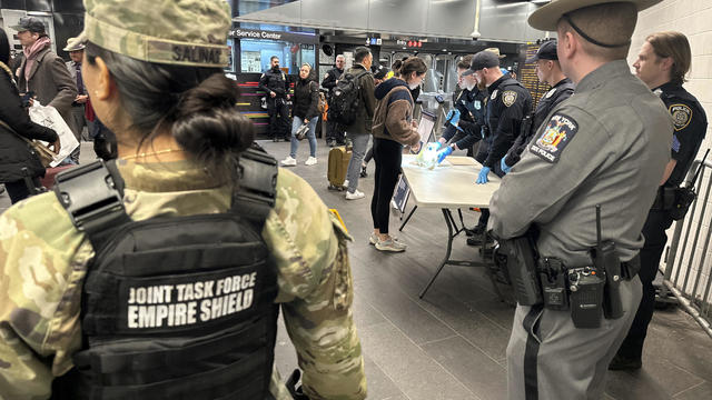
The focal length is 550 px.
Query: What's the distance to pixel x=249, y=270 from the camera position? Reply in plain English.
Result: The estimated depth of pixel x=249, y=270 from the camera is 108.2 cm.
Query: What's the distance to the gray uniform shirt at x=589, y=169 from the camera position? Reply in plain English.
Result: The estimated depth of the gray uniform shirt at x=589, y=169 from the camera is 163.3 cm.
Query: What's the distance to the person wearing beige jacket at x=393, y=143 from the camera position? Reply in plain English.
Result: The estimated depth of the person wearing beige jacket at x=393, y=143 from the camera is 405.2 cm.
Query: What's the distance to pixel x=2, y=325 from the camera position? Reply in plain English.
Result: The estimated depth of pixel x=2, y=325 from the camera is 98.8 cm.
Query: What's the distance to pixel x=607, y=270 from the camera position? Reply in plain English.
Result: The estimated depth of pixel x=607, y=270 from the camera is 167.2 cm.
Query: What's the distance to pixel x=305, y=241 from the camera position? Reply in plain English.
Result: The estimated depth of pixel x=305, y=241 from the camera is 114.0 cm.
